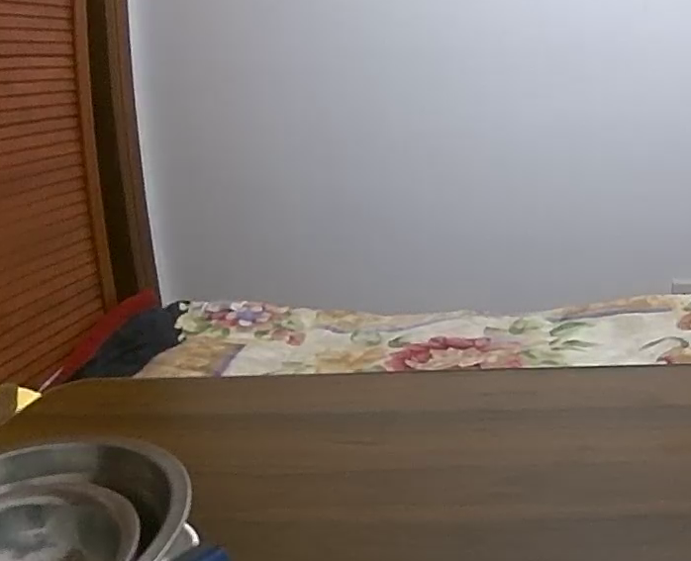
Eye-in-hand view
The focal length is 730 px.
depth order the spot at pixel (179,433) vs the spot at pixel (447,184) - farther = The spot at pixel (447,184).
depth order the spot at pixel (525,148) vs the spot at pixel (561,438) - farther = The spot at pixel (525,148).
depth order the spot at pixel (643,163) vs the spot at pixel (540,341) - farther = The spot at pixel (643,163).
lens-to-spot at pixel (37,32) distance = 4.3 ft.
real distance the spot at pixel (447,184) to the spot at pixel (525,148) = 0.9 ft.
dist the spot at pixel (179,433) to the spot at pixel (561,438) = 0.9 ft.
